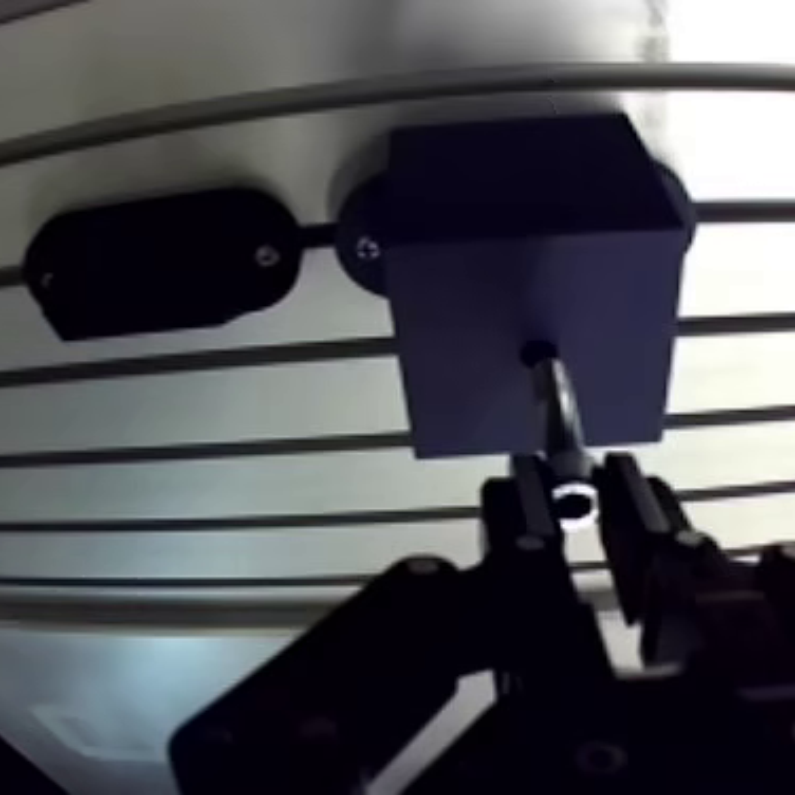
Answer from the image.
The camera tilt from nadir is 43 degrees.
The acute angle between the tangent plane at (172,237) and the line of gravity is 61 degrees.
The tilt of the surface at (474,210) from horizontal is 89 degrees.
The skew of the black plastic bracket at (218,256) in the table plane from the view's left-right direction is 6 degrees.
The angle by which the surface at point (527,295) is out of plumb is 89 degrees.
